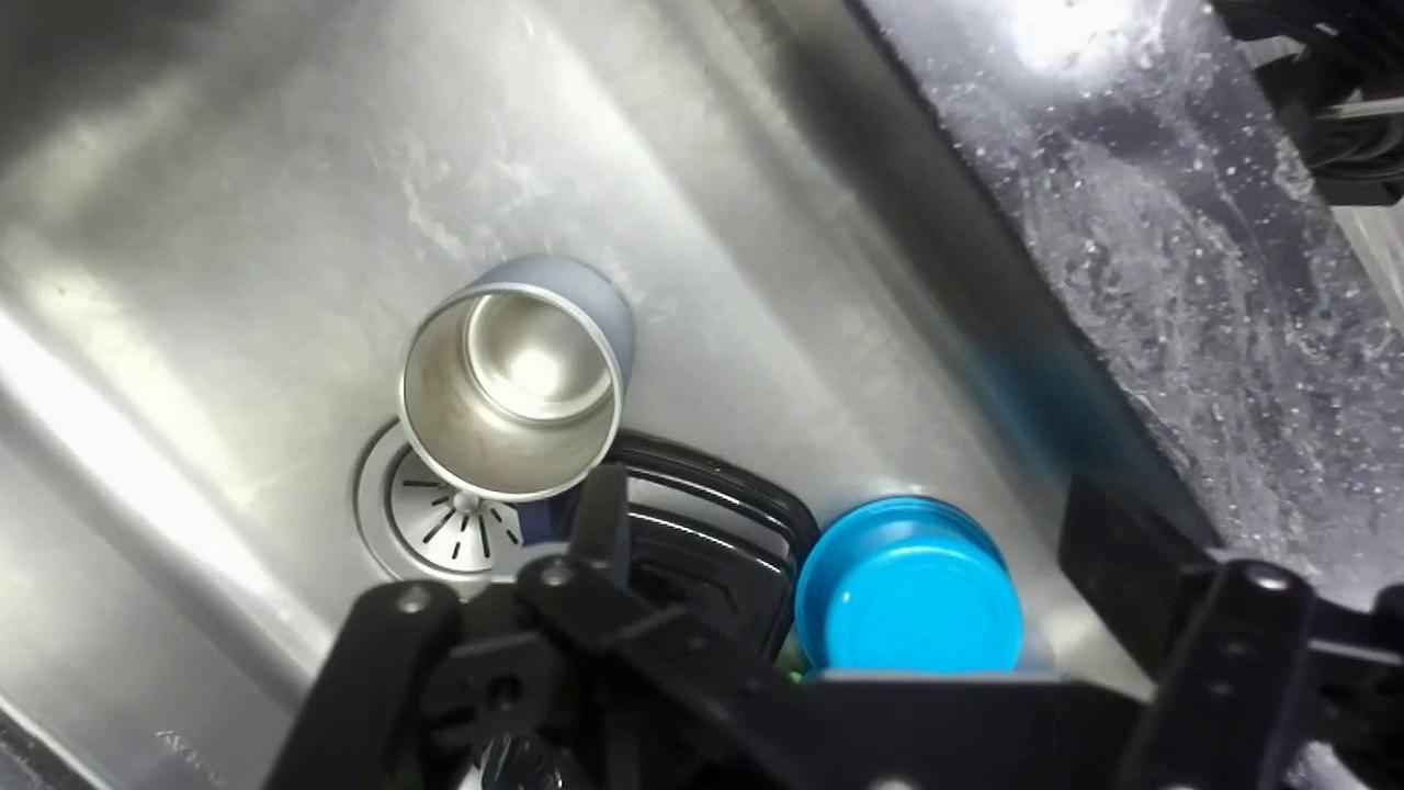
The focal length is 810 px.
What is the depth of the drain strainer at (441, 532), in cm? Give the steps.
Actual size ≈ 8.4 cm
Opposite edges: (360, 473), (491, 569)
Apparent size = √((491 - 360)² + (569 - 473)²) = 162 px
Depth = focal length × actual size / apparent size = 810 × 8.4 / 162 = 42.0 cm
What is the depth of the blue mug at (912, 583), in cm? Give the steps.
Actual size ≈ 10.4 cm
Opposite edges: (800, 579), (1014, 588)
Apparent size = √((1014 - 800)² + (588 - 579)²) = 214 px
Depth = focal length × actual size / apparent size = 810 × 10.4 / 214 = 39.4 cm
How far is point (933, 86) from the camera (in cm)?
25.0
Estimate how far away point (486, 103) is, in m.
0.376
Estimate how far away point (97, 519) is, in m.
0.402
